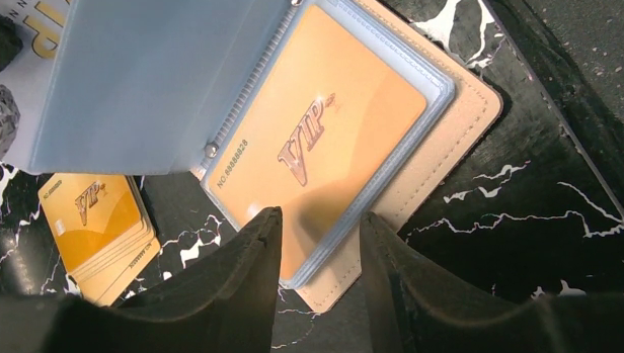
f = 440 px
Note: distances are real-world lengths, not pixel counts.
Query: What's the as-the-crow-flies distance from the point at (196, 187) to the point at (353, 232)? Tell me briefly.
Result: roughly 8.4 cm
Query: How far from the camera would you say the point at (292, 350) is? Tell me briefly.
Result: About 18.3 cm from the camera.
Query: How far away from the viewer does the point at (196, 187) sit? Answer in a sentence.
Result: I'd estimate 20.1 cm.
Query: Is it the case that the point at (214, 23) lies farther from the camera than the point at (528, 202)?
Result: Yep
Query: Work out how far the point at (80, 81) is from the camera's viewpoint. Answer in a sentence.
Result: I'd say 13.6 cm.
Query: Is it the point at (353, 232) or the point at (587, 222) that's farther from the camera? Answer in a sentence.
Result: The point at (353, 232) is farther.
